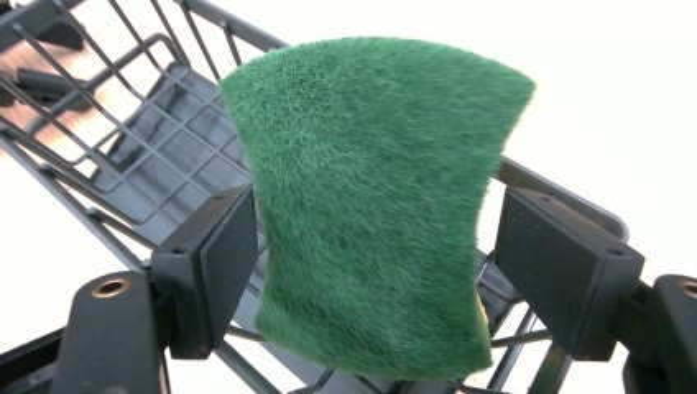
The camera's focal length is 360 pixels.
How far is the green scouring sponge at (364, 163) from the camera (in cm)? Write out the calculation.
True size ≈ 9.1 cm
Opposite edges: (332, 366), (385, 37)
Size in the image = √((385 - 332)² + (366 - 37)²) = 333 px
Depth = focal length · true size / size in the image = 360 · 9.1 / 333 = 9.8 cm
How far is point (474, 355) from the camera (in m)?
0.10
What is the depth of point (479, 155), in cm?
8.7
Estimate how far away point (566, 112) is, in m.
0.24
